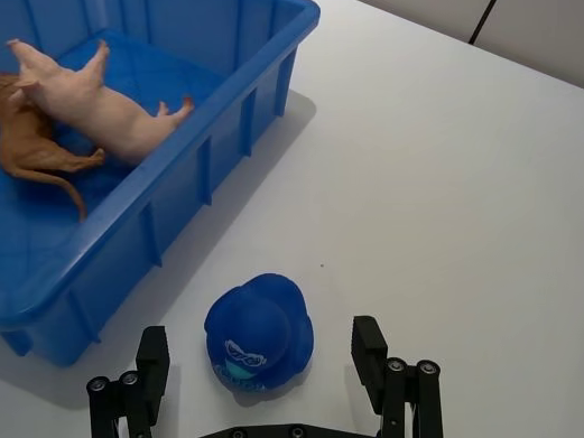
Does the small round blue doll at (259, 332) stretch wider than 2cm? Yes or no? yes
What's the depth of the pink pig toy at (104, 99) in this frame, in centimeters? 22.4cm
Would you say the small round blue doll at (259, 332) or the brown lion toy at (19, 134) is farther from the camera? the brown lion toy
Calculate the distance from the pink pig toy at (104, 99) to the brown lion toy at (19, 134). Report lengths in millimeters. 47mm
